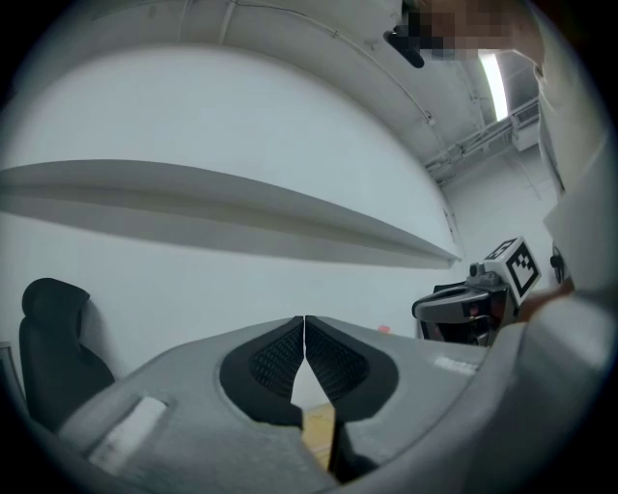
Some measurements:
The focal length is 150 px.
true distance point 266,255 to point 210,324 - 271 millimeters
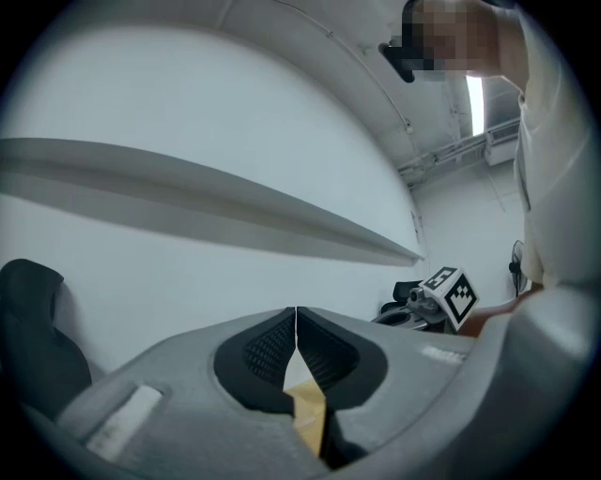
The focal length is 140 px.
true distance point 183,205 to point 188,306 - 312 millimeters
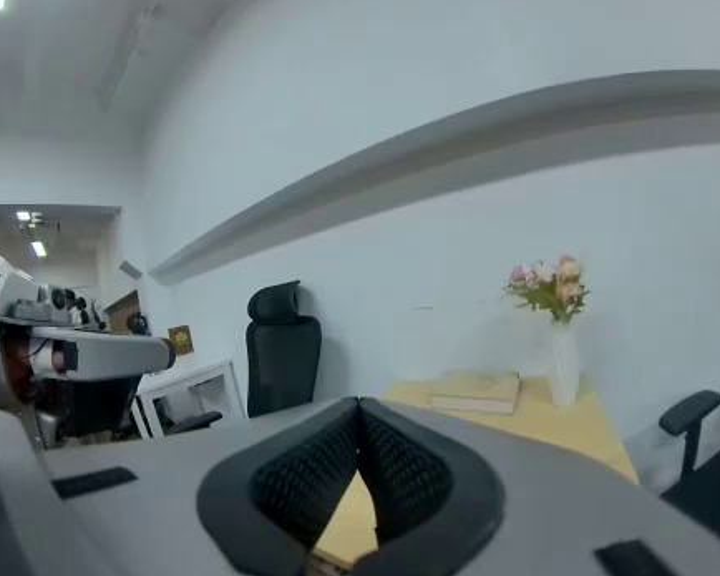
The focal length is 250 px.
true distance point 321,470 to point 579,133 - 924 millimeters
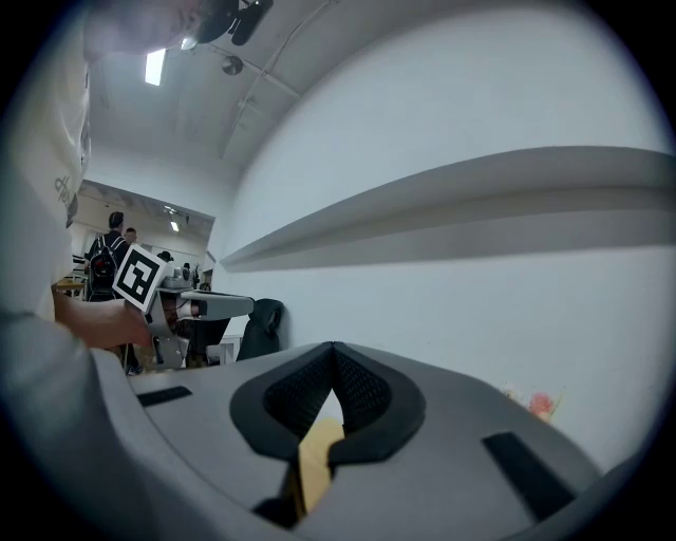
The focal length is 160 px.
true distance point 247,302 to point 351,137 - 593 millimeters
